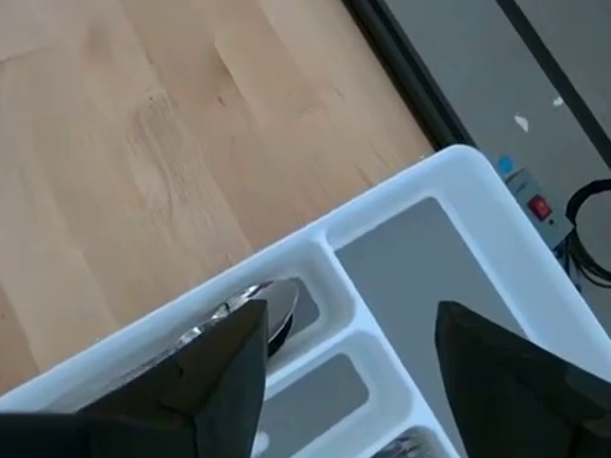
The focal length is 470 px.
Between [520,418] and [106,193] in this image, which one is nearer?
[520,418]

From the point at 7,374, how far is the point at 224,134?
0.637 ft

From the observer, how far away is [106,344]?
0.230m

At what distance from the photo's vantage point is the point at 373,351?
272 millimetres

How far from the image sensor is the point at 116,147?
1.009 ft

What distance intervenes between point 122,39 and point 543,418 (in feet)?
1.139

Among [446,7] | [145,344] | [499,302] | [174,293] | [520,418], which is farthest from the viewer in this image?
[446,7]

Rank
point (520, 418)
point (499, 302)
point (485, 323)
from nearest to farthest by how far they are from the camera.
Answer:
point (520, 418) → point (485, 323) → point (499, 302)

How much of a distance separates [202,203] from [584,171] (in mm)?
1500

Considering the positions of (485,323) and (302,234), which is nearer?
(485,323)

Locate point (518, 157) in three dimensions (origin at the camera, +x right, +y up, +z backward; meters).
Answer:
(0.652, 0.219, -1.427)

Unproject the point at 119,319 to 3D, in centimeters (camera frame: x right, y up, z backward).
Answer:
(-11.0, -5.4, -27.9)

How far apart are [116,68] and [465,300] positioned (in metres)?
0.288

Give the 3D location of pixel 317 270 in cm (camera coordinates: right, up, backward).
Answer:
(0.7, -2.4, -27.7)

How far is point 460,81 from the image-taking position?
1.463 meters

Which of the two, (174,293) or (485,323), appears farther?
(174,293)

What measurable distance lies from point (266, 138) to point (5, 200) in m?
0.167

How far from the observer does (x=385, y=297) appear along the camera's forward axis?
31.4 cm

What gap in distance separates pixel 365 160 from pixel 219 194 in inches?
4.22

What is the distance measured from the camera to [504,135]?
1.439m

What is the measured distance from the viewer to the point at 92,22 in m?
0.328

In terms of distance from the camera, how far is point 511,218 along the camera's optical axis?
0.301 metres

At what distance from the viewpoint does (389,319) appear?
0.310 m
